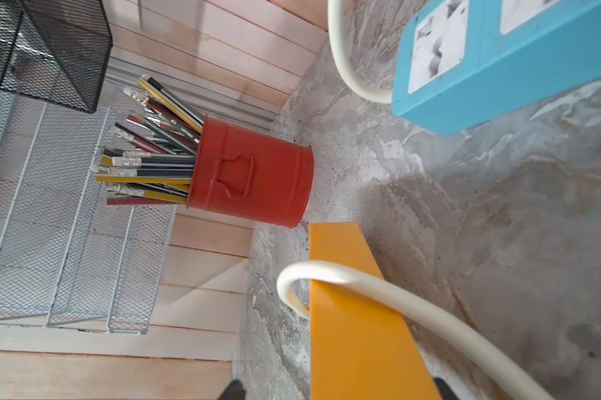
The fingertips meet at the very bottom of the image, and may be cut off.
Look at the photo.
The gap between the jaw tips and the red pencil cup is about 25.4 centimeters.
